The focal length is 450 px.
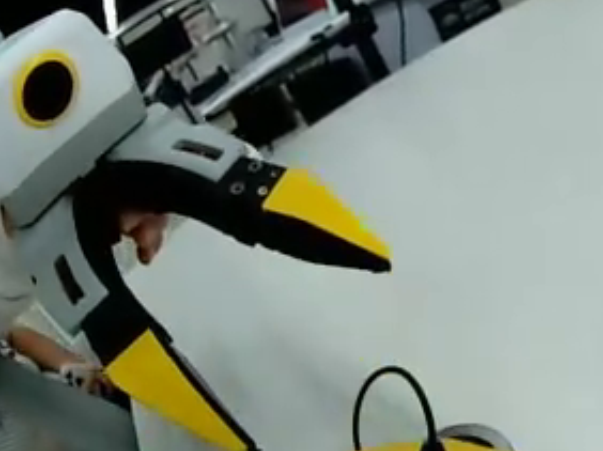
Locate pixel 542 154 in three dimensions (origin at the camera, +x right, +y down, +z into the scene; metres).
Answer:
(0.162, -0.049, 0.275)

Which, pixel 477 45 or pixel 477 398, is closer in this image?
pixel 477 398

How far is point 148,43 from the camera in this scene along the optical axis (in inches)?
115.01

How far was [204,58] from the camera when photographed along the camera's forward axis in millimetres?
3974

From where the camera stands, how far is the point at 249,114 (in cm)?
287.9

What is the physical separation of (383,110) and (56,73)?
428 millimetres

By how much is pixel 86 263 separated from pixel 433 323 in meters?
0.161

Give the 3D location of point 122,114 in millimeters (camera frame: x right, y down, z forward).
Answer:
(-79, -45, 182)

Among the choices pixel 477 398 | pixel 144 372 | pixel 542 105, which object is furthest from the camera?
pixel 542 105

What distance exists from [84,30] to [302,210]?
0.376 ft

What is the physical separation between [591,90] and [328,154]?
0.279 meters

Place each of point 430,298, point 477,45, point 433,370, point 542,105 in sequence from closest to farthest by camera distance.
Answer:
point 433,370
point 430,298
point 542,105
point 477,45

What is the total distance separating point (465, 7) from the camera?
174.6 cm

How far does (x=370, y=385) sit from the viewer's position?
0.678 ft

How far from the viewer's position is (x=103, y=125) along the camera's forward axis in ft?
0.575

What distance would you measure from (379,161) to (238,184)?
10.26 inches

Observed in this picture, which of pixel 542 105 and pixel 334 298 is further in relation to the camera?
pixel 542 105

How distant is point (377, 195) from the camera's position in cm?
35.4

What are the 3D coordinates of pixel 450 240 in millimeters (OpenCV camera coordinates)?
(88, 9, 260)

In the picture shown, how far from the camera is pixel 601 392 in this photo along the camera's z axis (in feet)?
0.440

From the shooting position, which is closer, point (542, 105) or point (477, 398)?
point (477, 398)

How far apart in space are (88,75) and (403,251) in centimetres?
20.4

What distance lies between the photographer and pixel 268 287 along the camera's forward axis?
333 mm
